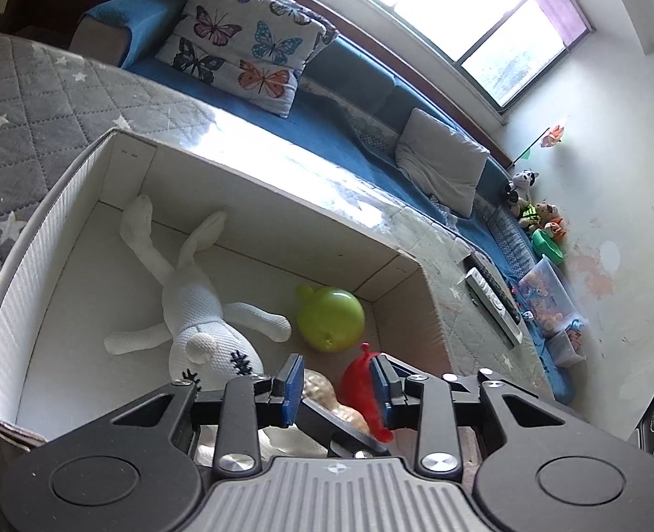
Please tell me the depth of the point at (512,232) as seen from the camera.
2.004 m from the camera.
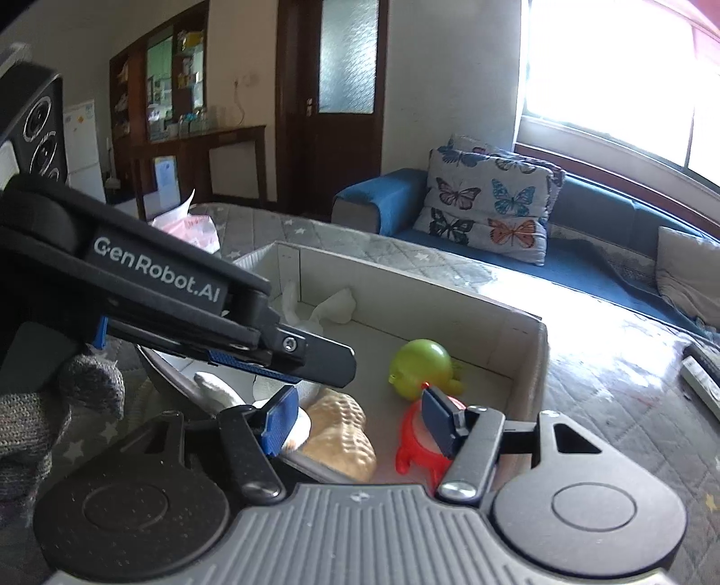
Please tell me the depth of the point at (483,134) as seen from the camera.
1.540 m from the camera.
